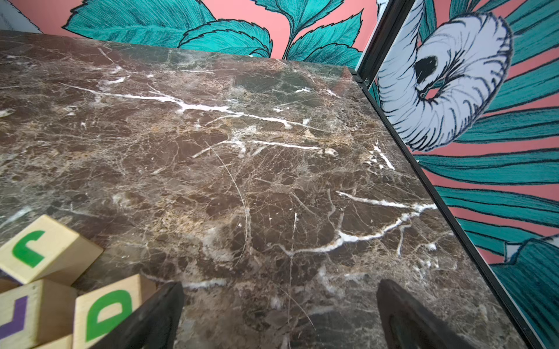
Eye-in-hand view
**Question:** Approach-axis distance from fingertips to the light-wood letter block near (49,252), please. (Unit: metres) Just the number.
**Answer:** 0.020

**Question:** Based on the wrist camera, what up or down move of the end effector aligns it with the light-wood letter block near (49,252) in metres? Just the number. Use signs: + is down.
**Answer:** -0.002

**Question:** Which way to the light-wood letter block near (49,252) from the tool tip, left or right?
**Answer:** left

